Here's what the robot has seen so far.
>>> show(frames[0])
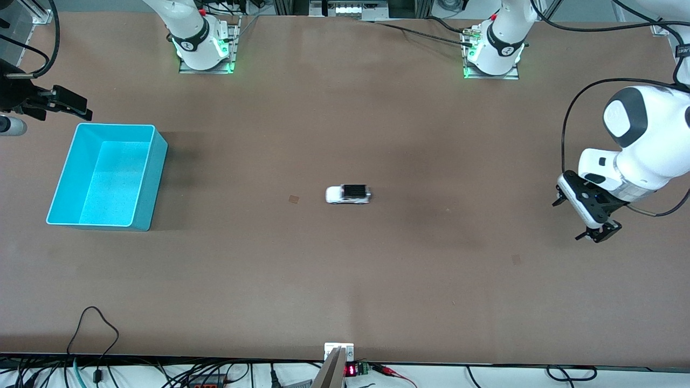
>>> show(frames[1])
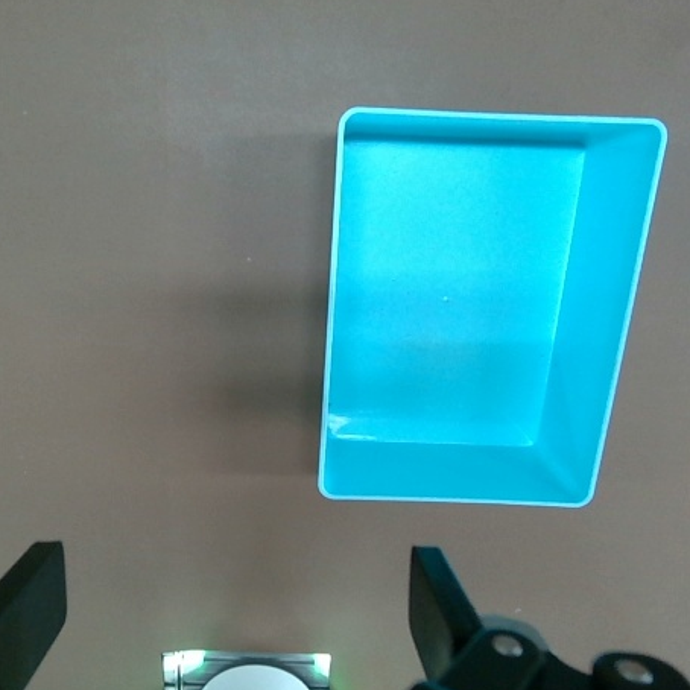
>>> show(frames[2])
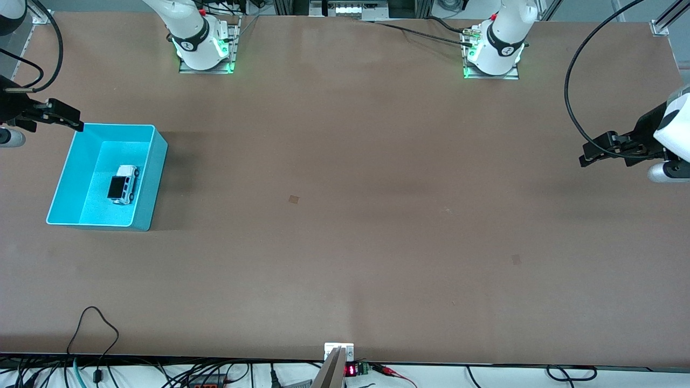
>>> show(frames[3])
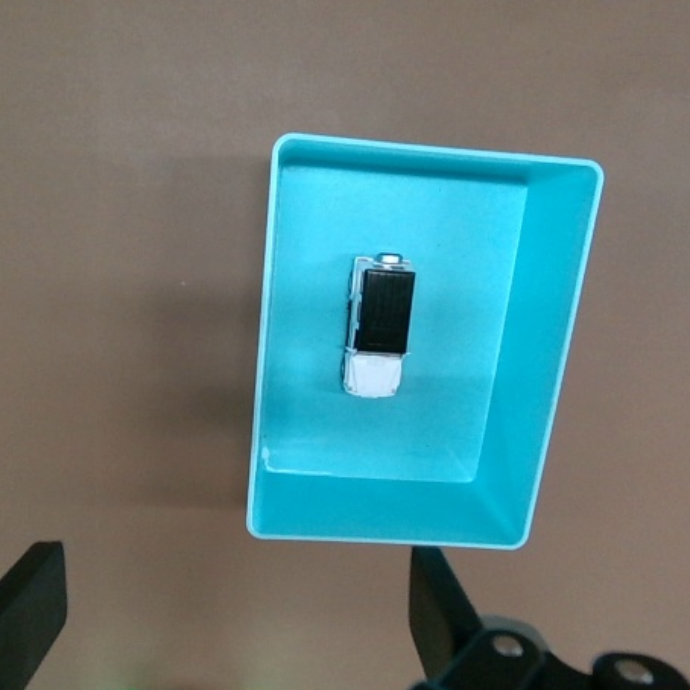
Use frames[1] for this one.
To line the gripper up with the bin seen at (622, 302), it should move 28.6cm to the right and 6.1cm up.
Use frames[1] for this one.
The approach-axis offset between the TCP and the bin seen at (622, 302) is 31.0cm.
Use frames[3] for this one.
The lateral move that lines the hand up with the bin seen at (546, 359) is 22.9cm to the right.
